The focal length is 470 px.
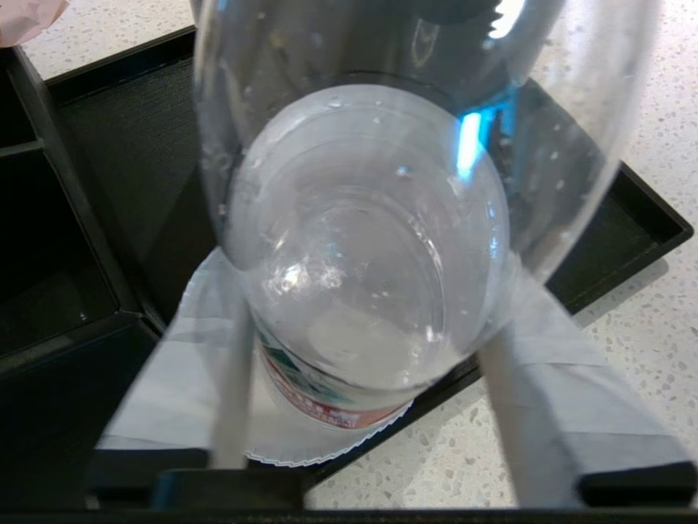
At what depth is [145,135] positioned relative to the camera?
25.6 cm

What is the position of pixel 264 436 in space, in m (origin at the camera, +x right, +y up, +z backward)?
(-0.034, -0.068, -0.181)

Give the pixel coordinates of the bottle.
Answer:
(358, 241)

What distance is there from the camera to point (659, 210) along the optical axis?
235mm

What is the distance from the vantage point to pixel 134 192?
9.50 inches

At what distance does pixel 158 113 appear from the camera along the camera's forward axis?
0.26m

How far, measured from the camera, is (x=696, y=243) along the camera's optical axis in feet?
0.82

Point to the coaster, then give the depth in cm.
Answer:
[285,452], 17.8 cm

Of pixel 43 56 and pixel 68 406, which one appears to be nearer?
pixel 68 406

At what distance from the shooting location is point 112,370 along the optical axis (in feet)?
0.52

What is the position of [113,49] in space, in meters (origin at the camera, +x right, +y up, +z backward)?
(-0.150, 0.135, -0.290)

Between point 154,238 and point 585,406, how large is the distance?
0.20 meters

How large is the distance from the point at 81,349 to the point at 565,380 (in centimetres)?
13.3

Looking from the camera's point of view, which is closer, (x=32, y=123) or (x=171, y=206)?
(x=32, y=123)

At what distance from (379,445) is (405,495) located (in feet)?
0.07

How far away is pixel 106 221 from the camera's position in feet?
0.56

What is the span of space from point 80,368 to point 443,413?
143 mm

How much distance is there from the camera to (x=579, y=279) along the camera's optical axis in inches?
9.00

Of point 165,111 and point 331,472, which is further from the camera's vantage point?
point 165,111
